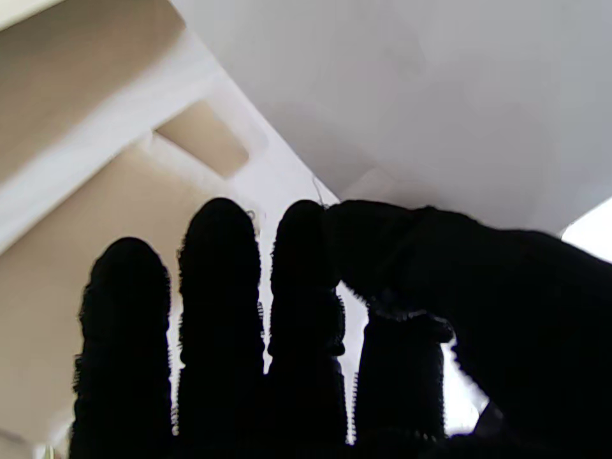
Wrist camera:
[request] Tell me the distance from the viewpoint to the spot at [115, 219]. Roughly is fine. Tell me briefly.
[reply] Close to 483 millimeters.
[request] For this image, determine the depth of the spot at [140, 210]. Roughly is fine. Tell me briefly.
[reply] About 493 millimeters from the camera.
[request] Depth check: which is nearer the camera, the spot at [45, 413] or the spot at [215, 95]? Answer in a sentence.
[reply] It looks like the spot at [45, 413] is nearer.
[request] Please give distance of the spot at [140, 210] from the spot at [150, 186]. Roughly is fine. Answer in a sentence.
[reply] They're about 36 millimeters apart.
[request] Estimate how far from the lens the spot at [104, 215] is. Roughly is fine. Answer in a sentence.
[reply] The depth is 479 millimeters.
